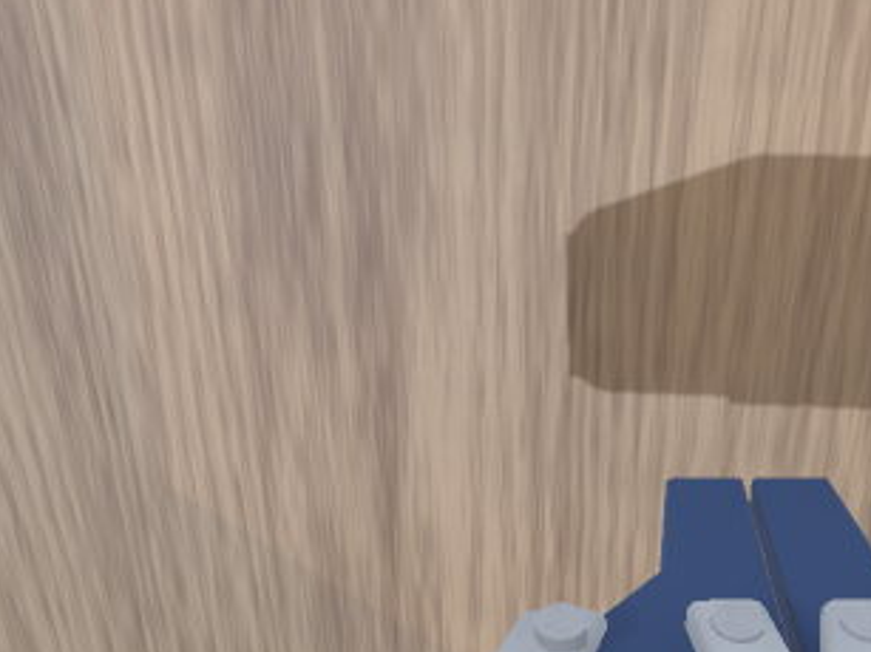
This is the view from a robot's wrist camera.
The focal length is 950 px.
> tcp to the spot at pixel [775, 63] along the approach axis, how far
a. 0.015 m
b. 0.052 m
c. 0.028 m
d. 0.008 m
c
